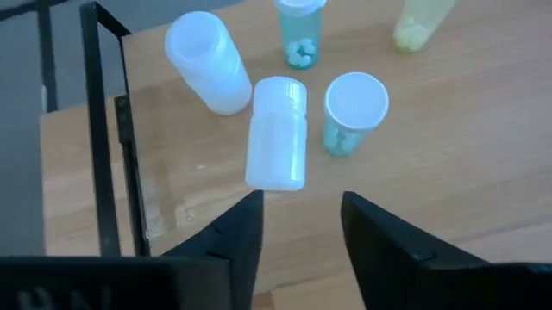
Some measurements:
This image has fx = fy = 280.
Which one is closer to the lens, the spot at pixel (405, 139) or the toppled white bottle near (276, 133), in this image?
The toppled white bottle near (276, 133) sits closer.
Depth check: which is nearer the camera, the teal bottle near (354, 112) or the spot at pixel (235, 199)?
Looks like the teal bottle near (354, 112).
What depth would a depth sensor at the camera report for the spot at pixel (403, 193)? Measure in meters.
About 0.166 metres from the camera.
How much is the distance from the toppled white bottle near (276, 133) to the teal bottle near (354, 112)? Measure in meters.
About 0.045 metres, straight-line.
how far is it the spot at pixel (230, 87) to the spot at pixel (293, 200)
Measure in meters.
My estimate is 0.076 metres.
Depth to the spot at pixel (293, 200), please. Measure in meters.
Estimated at 0.171 metres.
